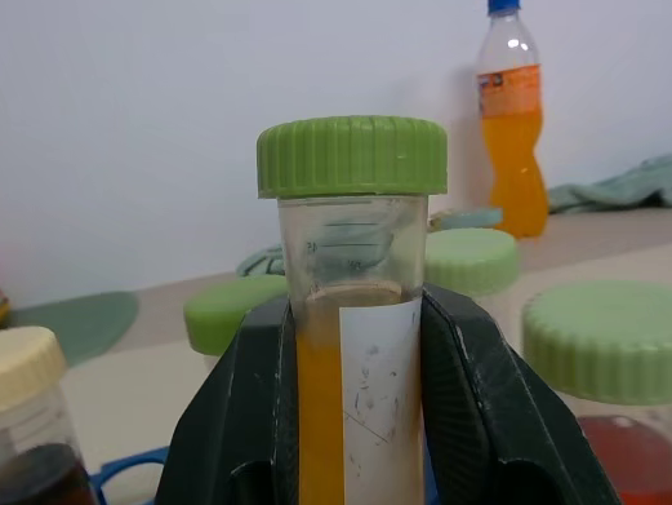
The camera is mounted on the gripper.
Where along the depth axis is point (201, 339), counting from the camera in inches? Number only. 5.4
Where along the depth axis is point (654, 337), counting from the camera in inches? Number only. 3.7
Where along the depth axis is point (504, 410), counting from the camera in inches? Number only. 2.5
